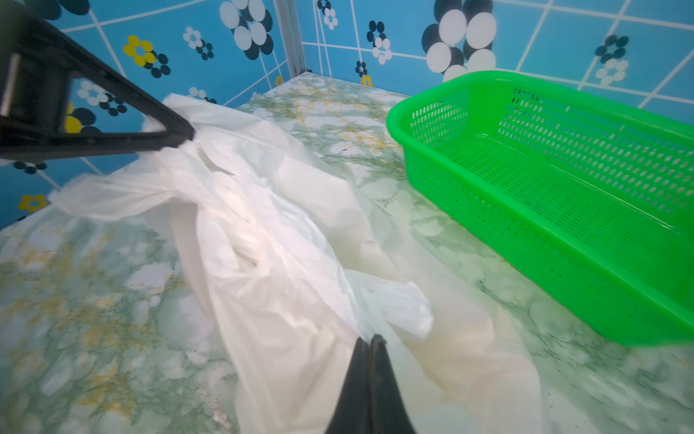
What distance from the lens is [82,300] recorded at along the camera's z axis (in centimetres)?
26.8

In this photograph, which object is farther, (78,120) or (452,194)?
(78,120)

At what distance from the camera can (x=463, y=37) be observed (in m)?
0.489

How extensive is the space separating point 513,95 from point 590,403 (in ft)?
1.251

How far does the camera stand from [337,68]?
2.253 feet

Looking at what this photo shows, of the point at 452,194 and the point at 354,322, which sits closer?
the point at 354,322

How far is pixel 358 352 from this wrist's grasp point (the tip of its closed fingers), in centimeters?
1.2

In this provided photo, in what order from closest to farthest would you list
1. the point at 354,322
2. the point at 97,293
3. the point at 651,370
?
the point at 354,322, the point at 651,370, the point at 97,293

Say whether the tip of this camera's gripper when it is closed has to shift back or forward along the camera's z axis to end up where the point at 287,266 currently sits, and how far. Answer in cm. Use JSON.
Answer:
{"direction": "forward", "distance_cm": 2.5}

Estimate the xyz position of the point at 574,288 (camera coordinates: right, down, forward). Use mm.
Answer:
(186, 66, 217)

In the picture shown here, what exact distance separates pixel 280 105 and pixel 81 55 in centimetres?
47.2

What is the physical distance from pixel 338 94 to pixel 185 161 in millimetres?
507

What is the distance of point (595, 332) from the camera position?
22.9 cm

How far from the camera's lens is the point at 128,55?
1.456 ft

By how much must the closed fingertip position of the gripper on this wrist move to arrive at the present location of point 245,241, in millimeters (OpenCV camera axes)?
(-64, -35, 35)

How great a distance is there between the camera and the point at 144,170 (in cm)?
15.0

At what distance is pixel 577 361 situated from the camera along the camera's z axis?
0.704 ft

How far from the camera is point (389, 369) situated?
0.076m

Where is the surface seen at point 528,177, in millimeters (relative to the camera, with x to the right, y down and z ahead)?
(245, -47, 367)

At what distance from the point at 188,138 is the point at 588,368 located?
36.1cm

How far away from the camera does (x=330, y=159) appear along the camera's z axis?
0.422 metres

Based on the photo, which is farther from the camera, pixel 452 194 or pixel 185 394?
pixel 452 194

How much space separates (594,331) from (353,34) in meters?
0.692

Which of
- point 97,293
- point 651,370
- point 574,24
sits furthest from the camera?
point 574,24

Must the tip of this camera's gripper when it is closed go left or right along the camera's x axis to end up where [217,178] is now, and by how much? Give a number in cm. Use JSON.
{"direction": "left", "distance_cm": 8.8}

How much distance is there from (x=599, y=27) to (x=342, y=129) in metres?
0.445

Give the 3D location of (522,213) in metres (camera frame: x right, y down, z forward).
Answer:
(0.130, 0.002, 0.203)
